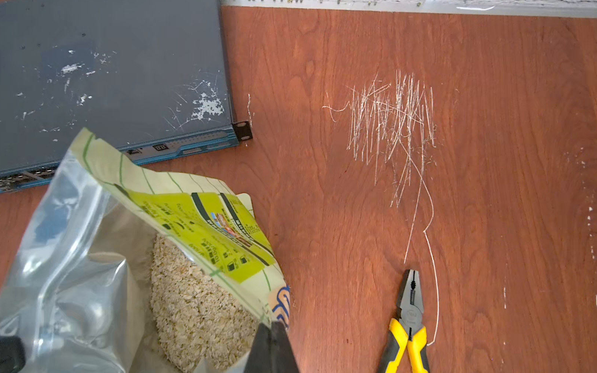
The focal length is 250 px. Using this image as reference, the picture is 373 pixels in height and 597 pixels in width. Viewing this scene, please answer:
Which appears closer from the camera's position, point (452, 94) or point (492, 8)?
point (452, 94)

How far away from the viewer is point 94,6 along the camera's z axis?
1.185 ft

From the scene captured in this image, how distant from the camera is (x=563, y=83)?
1.283 feet

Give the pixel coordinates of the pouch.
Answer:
(199,217)

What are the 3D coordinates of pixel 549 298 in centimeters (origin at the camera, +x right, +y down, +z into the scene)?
(27.3, 11.6, 30.0)

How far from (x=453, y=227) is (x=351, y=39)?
0.962ft

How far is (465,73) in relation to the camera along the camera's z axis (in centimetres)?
39.3

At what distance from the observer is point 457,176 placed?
342 mm

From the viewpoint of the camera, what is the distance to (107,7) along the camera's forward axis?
36.1 cm

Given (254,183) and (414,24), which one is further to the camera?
(414,24)

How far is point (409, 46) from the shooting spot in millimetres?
406

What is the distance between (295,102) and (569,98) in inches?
14.59

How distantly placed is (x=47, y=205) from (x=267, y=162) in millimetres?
243

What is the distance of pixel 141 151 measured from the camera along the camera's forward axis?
12.02 inches

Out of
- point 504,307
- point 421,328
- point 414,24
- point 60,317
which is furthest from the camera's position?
point 414,24

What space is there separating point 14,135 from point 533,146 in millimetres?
677

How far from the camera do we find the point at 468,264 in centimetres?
30.8

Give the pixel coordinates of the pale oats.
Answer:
(195, 305)

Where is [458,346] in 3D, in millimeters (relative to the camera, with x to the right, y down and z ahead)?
(170, 161, 280)
